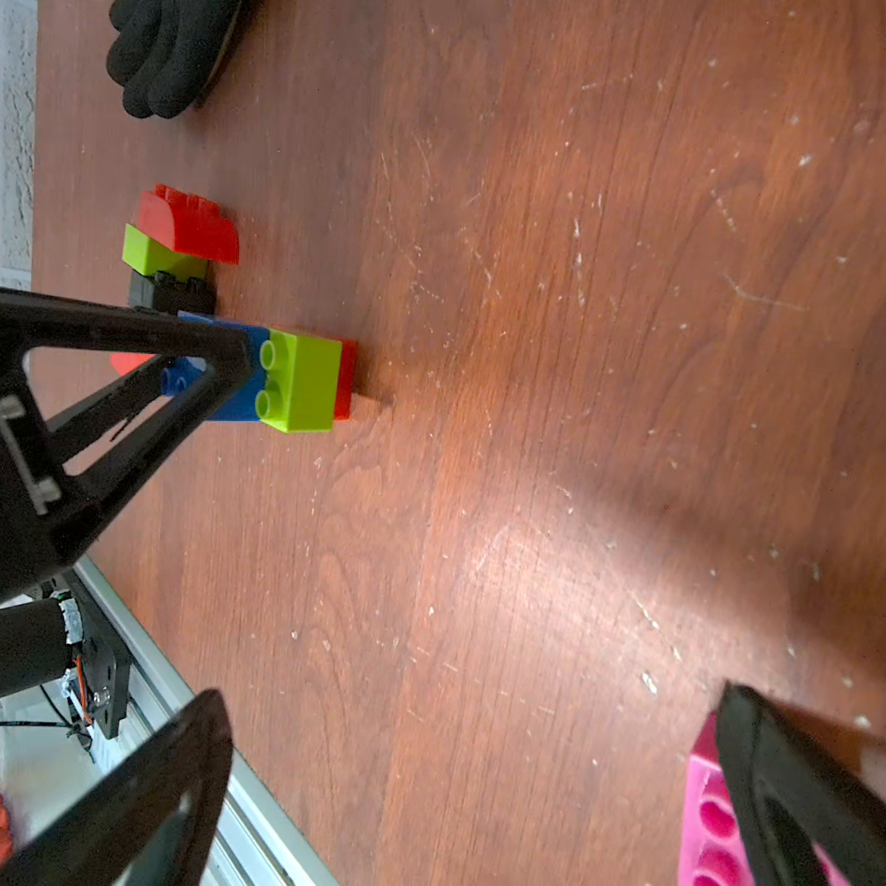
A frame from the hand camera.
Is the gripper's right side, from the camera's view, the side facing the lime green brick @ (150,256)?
no
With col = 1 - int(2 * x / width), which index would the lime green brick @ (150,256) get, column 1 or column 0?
column 1
